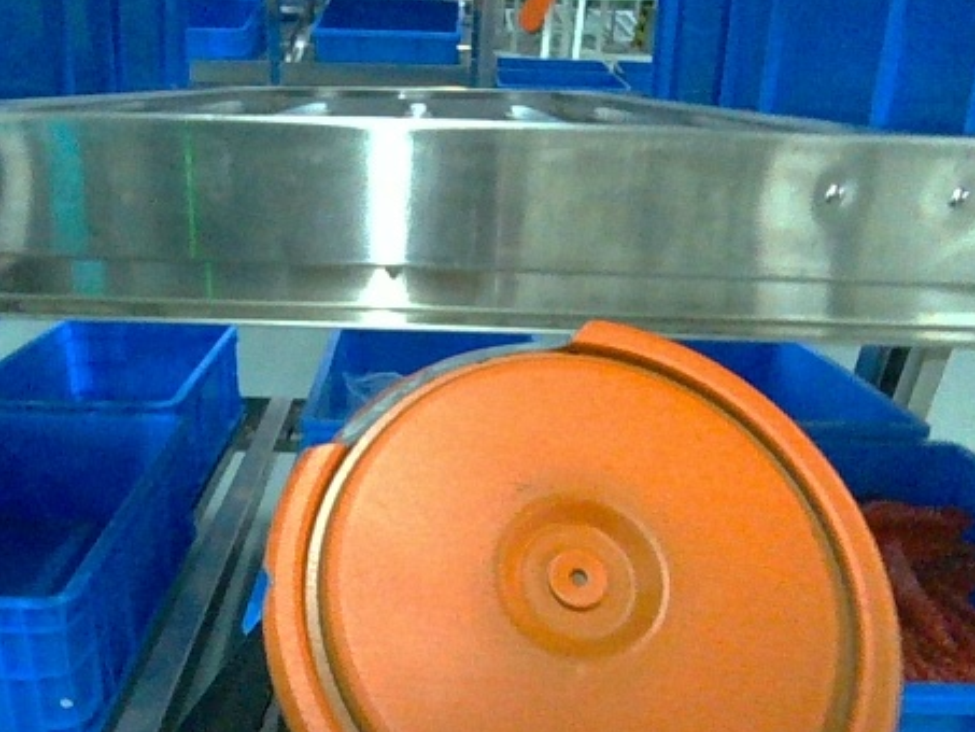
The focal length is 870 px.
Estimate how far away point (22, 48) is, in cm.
66.1
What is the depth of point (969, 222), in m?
0.400
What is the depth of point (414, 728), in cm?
6.4
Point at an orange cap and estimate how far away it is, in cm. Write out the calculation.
Pixel: (584, 625)
Edges: (265, 620), (894, 620)
Size in pixels = 894 - 265 = 629 px
Real size ≈ 4.8 cm
Depth = focal length · real size / size in pixels = 870 · 4.8 / 629 = 6.6 cm
